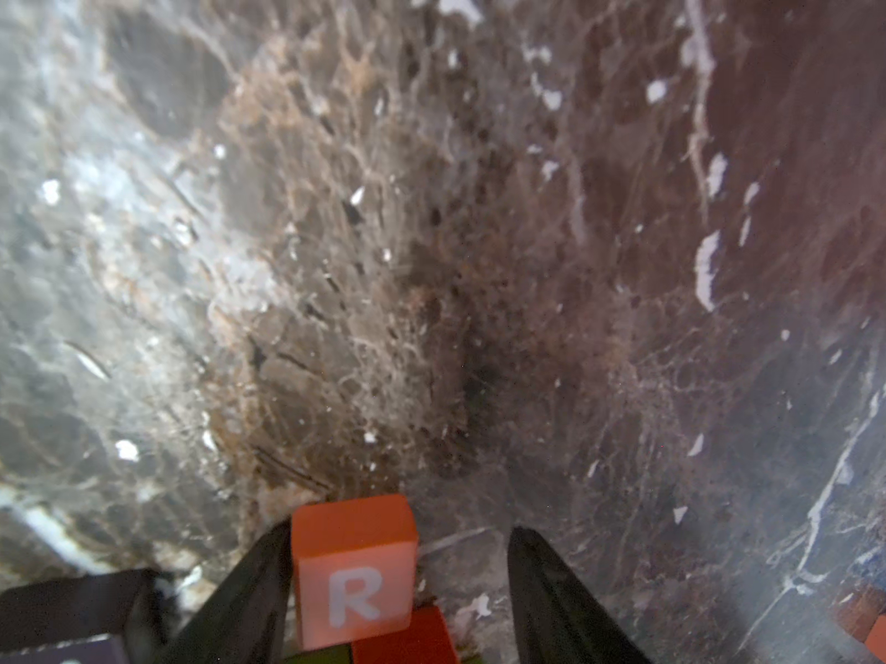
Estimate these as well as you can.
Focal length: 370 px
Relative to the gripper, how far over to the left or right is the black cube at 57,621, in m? 0.072 metres to the left
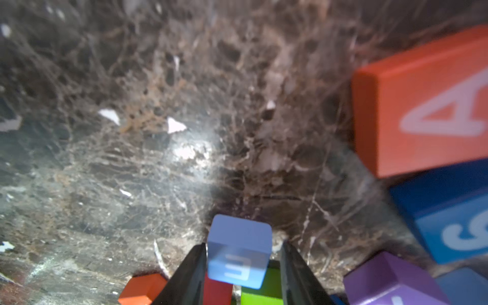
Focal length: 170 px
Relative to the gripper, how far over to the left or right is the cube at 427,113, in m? 0.048 metres to the right
